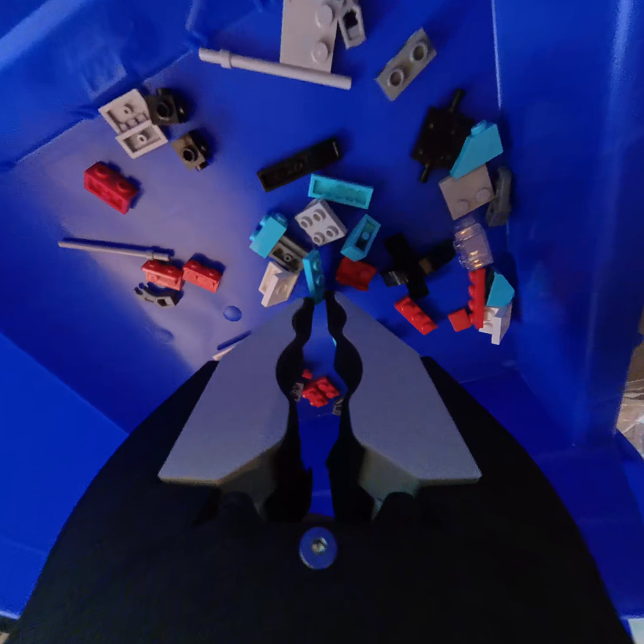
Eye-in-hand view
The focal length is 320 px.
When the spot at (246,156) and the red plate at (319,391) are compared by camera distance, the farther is the red plate at (319,391).
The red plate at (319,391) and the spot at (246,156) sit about 0.125 m from each other.
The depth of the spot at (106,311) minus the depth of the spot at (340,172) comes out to 0.041 m.
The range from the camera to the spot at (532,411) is 0.161 m.
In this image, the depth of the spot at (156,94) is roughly 0.104 m.
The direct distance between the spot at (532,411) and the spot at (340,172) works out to 0.147 m.
